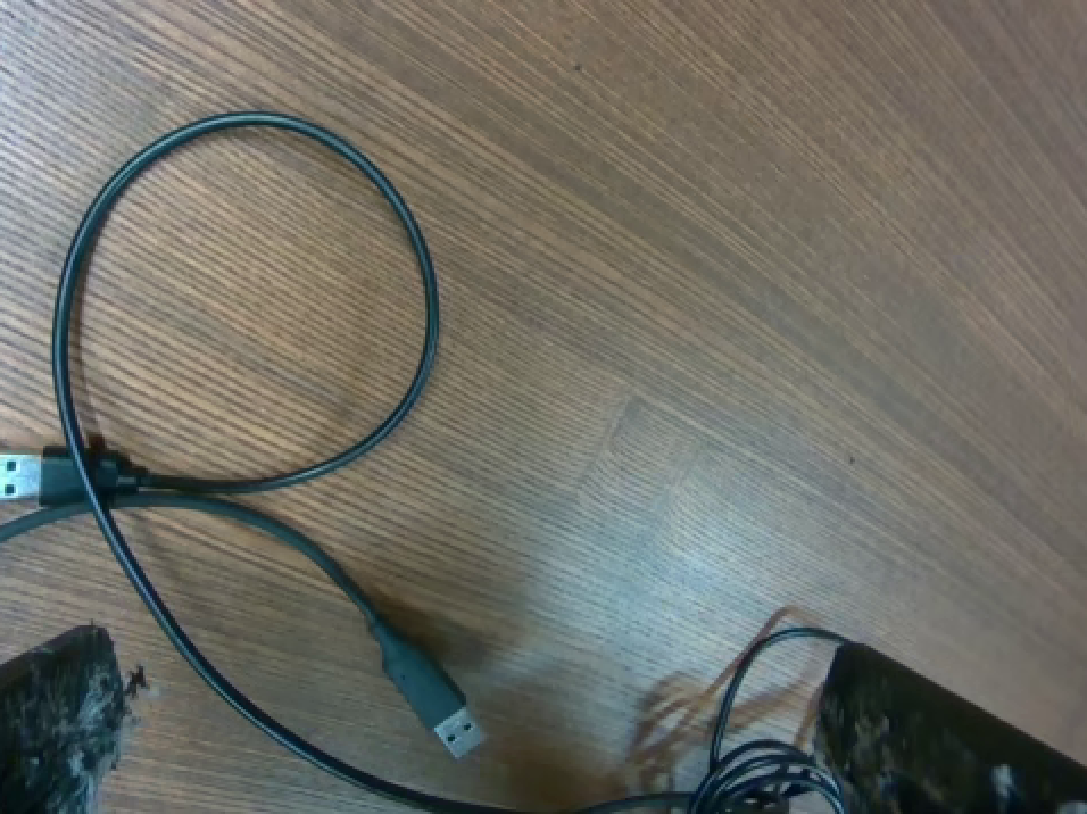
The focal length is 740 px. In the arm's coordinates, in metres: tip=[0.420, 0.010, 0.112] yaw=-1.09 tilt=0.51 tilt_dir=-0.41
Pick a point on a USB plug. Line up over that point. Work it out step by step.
USB plug: pixel (28, 476)
Spot straight below the gripper: (301, 470)
Gap right in the picture ≈ -0.067 m
Gap up in the picture ≈ 0.004 m
Picture right, in the arm's axes = (cos(yaw), sin(yaw)) = (cos(-1.09), sin(-1.09)) = (0.462, -0.887)
Picture up, in the arm's axes = (-sin(yaw), cos(yaw)) = (0.887, 0.462)
Move = gap right × picture right + gap up × picture up = -0.067 × (0.462, -0.887) + 0.004 × (0.887, 0.462) = (-0.027, 0.061) m
Goal = tip + move = (0.420, 0.010) + (-0.027, 0.061) = (0.393, 0.071) m
Distance to move = √((-0.027)² + 0.061²) = 0.067 m
Lined up before moving (within 0.02 m)? 0.067 ≥ 0.02, so no
